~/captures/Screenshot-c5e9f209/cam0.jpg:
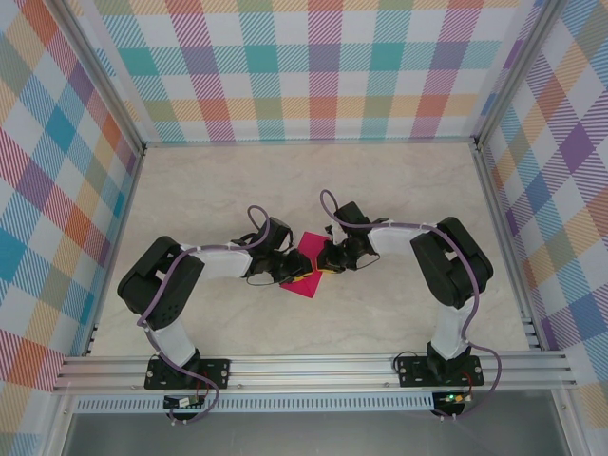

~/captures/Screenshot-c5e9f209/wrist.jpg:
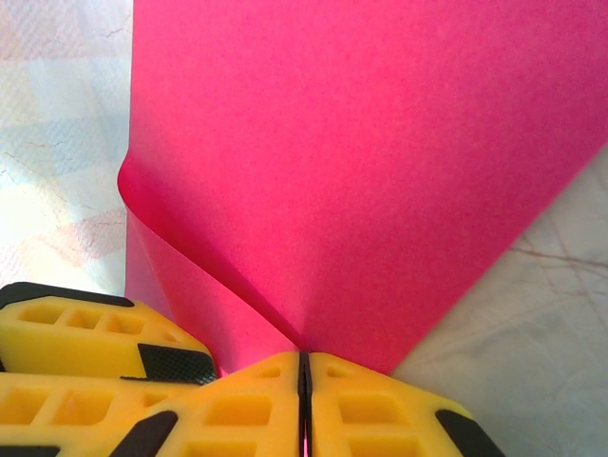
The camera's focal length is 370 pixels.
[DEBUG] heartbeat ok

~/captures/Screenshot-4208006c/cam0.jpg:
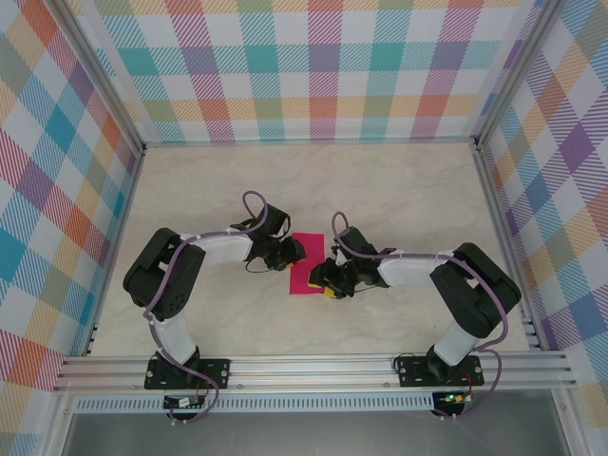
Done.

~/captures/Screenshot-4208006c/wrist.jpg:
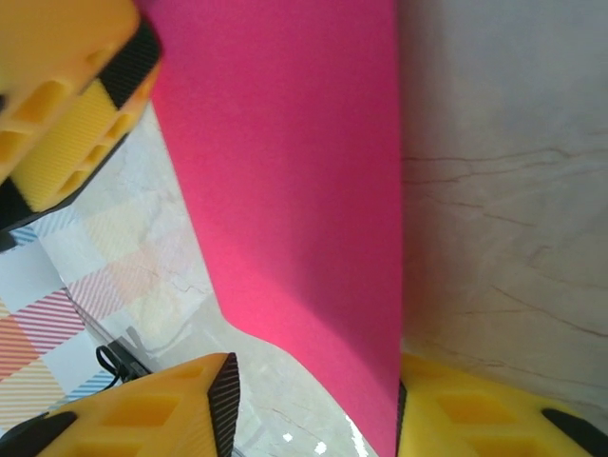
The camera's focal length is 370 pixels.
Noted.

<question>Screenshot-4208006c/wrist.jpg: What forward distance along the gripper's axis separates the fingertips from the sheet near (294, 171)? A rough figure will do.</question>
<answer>roughly 18 millimeters</answer>
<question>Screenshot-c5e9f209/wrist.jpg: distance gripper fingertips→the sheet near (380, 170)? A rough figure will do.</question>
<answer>roughly 56 millimeters</answer>
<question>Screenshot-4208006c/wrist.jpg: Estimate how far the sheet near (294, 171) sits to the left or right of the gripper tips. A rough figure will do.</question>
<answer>3 millimeters left</answer>
